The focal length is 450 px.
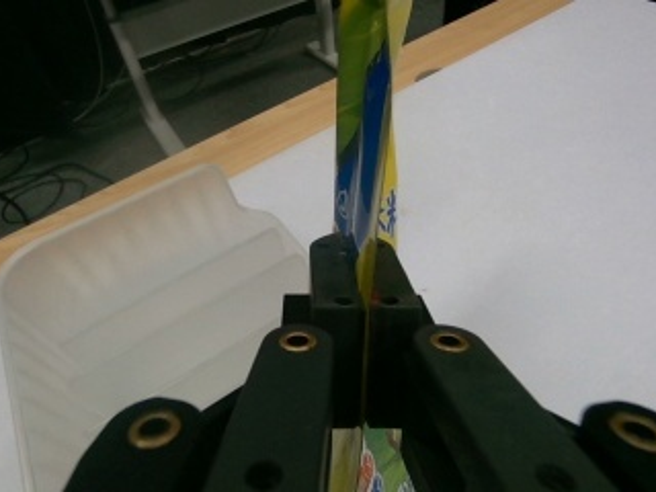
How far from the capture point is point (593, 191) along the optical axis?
0.329 metres

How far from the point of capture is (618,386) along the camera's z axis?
9.41 inches

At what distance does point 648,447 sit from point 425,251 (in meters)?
0.252

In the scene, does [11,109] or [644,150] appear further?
[11,109]

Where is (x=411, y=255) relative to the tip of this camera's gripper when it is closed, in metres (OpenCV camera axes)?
(0.052, 0.000, 0.191)

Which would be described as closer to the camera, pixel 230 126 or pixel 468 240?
pixel 468 240

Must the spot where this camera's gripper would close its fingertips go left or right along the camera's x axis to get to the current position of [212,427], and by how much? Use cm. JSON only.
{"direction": "left", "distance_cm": 2.0}

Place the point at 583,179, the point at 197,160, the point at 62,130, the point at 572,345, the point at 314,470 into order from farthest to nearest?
the point at 62,130 → the point at 197,160 → the point at 583,179 → the point at 572,345 → the point at 314,470

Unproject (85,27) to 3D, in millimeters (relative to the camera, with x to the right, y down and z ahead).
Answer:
(-770, -693, 1351)

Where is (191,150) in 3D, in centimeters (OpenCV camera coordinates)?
(-13.4, -9.3, 42.7)

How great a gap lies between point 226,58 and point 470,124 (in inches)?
63.13

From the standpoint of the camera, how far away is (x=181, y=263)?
0.256 m

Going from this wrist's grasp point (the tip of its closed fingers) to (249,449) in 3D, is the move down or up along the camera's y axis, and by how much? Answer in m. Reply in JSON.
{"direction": "down", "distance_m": 0.017}

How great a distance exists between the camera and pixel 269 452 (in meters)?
0.051

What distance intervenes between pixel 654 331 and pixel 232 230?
0.247m

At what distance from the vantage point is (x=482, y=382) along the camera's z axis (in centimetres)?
6.4

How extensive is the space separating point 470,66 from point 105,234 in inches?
15.15

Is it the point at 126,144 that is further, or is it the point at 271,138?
the point at 126,144

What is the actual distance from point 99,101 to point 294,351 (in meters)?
1.824

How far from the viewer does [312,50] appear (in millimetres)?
1713

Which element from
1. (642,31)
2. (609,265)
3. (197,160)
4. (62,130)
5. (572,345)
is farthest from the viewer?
(62,130)

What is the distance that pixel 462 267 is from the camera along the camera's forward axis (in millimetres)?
294

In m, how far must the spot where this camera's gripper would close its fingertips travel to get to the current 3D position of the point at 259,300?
0.121

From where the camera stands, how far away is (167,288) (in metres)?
0.224

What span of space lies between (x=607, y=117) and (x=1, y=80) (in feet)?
5.067

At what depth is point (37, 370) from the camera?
7.16 inches

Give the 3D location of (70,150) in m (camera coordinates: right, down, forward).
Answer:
(-0.888, -0.329, 1.473)
